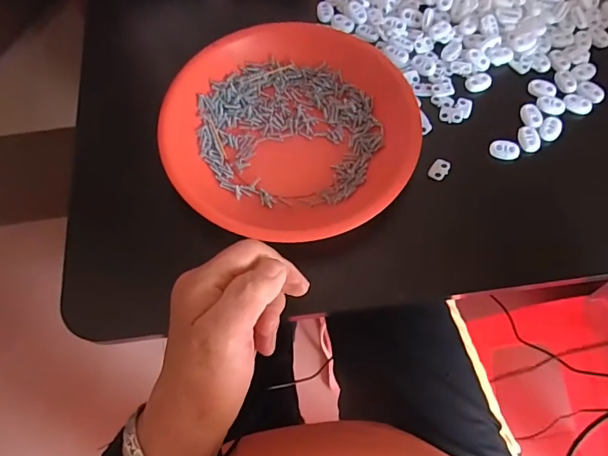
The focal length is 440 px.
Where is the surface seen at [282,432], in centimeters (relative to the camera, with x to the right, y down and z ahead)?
(-1.9, 17.7, 38.5)

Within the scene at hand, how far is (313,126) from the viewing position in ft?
1.191

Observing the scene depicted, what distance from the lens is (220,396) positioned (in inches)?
8.75

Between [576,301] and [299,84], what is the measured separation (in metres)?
0.497

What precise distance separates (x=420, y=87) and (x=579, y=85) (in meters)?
0.135

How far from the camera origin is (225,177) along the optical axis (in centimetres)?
34.5

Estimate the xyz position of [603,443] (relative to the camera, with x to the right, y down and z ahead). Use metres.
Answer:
(0.370, 0.265, 0.548)

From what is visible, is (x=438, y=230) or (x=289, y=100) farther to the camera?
(x=438, y=230)

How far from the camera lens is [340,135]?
360mm

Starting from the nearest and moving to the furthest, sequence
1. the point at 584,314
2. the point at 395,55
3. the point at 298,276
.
the point at 298,276
the point at 395,55
the point at 584,314

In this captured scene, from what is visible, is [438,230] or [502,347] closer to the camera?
[438,230]

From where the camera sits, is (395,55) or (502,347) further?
(502,347)

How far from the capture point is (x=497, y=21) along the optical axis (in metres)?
0.397

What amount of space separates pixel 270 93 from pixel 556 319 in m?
0.520

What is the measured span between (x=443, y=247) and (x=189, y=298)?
34.8 cm

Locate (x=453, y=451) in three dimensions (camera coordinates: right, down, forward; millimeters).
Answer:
(121, 181, 361)

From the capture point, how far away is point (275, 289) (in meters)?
0.243

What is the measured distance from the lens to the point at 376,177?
0.336 m

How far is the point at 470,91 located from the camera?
1.248ft

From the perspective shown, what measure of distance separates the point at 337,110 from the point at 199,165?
12.1 centimetres

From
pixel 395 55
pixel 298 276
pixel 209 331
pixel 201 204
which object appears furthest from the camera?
pixel 395 55

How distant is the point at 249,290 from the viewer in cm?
23.1

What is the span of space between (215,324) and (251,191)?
0.474 feet
